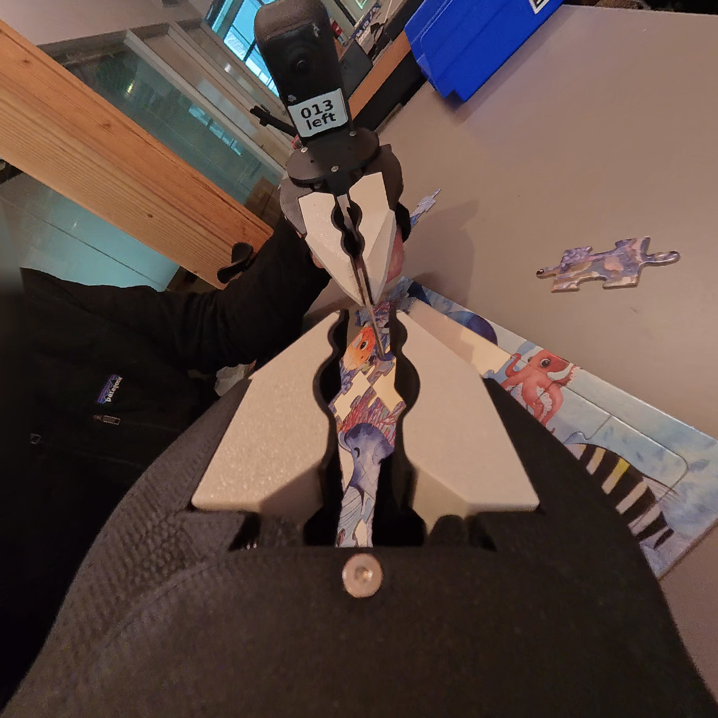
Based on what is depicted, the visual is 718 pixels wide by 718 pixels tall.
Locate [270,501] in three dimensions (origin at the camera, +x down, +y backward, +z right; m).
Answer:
(0.027, -0.065, -0.017)

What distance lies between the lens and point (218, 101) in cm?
403.9

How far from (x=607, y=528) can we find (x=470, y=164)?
1.371 ft

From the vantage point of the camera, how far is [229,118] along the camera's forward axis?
406.2cm

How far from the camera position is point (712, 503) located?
0.13 m

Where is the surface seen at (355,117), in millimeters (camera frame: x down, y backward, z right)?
(-538, -712, -7)

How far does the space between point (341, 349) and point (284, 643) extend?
100mm

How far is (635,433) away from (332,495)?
210mm

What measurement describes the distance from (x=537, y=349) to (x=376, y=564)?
0.20 metres

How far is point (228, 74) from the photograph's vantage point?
4.36 metres

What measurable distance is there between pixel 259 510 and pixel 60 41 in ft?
13.61

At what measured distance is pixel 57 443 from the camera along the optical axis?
353 mm

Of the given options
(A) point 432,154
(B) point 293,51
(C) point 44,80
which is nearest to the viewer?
(B) point 293,51

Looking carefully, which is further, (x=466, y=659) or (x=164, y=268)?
(x=164, y=268)

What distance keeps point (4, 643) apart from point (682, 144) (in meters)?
0.62

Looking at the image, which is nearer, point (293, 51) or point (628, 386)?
point (628, 386)

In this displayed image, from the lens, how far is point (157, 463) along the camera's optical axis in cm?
7.2

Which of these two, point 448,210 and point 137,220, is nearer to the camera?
point 448,210

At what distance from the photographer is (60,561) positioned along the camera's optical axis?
1.067 ft

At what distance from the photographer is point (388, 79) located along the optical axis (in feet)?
2.21

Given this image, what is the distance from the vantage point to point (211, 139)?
387.4 cm

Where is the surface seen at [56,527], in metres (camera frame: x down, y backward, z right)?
(0.156, -0.329, -0.284)

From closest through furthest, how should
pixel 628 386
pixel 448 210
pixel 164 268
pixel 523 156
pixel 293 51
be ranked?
pixel 628 386
pixel 293 51
pixel 523 156
pixel 448 210
pixel 164 268
